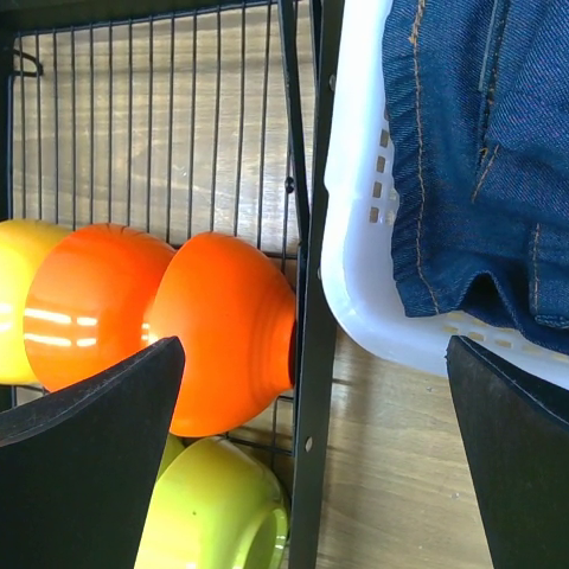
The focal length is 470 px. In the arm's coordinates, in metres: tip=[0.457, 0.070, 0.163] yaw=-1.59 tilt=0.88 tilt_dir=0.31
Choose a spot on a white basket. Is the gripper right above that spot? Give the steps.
White basket: pixel (356, 263)
Spot straight below the gripper: (351, 331)
Offset right in the picture ≈ 0.000 m
Offset up in the picture ≈ 0.027 m
Picture right, in the arm's axes = (cos(yaw), sin(yaw)) = (cos(-1.59), sin(-1.59)) = (-0.019, -1.000)
Picture up, in the arm's axes = (-sin(yaw), cos(yaw)) = (1.000, -0.019)
Move = offset right × picture right + offset up × picture up = 0.000 × (-0.019, -1.000) + 0.027 × (1.000, -0.019) = (0.027, -0.001) m
Goal = tip + move = (0.457, 0.070) + (0.027, -0.001) = (0.484, 0.069) m
Length of the move = √(0.027² + (-0.001)²) = 0.027 m
Lined up (within 0.02 m)? 0.027 ≥ 0.02, so no
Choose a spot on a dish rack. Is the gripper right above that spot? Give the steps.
Dish rack: pixel (153, 117)
Spot straight below the gripper: (351, 331)
Offset right in the picture ≈ -0.181 m
Offset up in the picture ≈ 0.134 m
Picture right, in the arm's axes = (cos(yaw), sin(yaw)) = (cos(-1.59), sin(-1.59)) = (-0.019, -1.000)
Picture up, in the arm's axes = (-sin(yaw), cos(yaw)) = (1.000, -0.019)
Move = offset right × picture right + offset up × picture up = -0.181 × (-0.019, -1.000) + 0.134 × (1.000, -0.019) = (0.137, 0.178) m
Goal = tip + move = (0.457, 0.070) + (0.137, 0.178) = (0.594, 0.248) m
Length of the move = √(0.137² + 0.178²) = 0.225 m
Lined up (within 0.02 m)? 0.225 ≥ 0.02, so no
